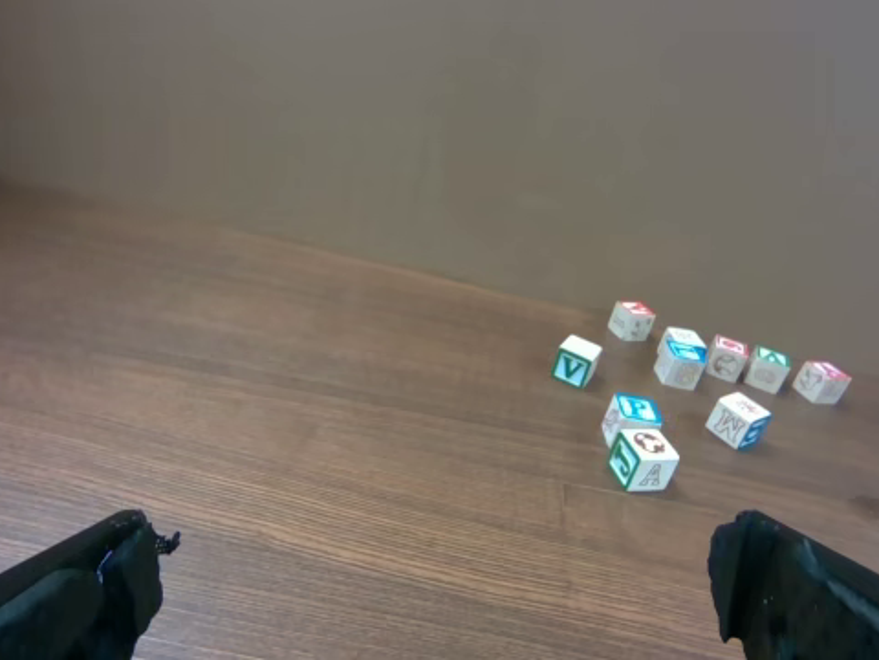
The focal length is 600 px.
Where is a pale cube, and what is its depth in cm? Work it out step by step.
Position in the image: (740, 418)
Opposite edges: (716, 407), (761, 435)
Span in the image = √((761 − 716)² + (435 − 407)²) = 53 px
True span ≈ 3.9 cm
Depth = focal length × true span / span in the image = 600 × 3.9 / 53 = 44.2 cm
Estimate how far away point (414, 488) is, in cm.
35.5
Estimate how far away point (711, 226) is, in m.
0.58
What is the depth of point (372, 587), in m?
0.29
